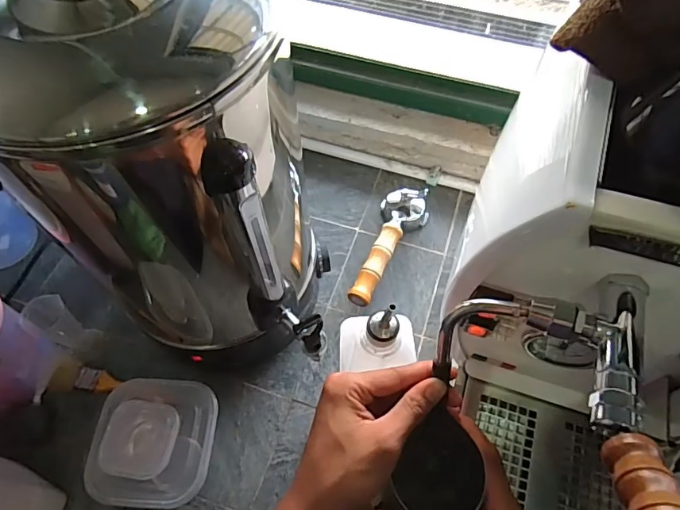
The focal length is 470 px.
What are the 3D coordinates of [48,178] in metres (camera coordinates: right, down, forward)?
(-0.208, -0.055, 0.334)

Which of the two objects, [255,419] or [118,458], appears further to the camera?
[255,419]

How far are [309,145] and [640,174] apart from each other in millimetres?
624

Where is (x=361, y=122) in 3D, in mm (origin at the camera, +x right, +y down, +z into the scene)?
(37, -232, 818)

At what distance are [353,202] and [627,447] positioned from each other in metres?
0.623

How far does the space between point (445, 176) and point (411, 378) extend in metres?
0.529

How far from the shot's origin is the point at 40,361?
66.0cm

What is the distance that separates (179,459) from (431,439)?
0.333m

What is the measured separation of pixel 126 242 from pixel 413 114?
22.19 inches

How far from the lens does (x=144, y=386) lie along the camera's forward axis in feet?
2.035

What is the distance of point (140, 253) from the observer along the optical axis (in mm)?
449

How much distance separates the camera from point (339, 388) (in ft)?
1.136

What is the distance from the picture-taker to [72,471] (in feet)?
1.970

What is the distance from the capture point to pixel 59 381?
0.652 metres

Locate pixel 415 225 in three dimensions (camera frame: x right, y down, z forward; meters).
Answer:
(0.127, -0.049, 0.785)

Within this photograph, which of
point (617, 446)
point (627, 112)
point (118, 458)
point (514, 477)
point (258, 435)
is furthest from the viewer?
point (258, 435)

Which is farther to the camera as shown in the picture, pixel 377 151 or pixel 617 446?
pixel 377 151

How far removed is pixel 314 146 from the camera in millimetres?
851

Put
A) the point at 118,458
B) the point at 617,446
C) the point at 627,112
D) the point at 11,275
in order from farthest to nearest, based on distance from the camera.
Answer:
the point at 11,275
the point at 118,458
the point at 627,112
the point at 617,446

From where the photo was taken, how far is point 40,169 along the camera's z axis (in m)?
0.324

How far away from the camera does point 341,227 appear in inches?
31.38

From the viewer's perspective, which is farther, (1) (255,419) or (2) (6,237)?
(2) (6,237)

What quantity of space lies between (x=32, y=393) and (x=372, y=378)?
0.565 metres
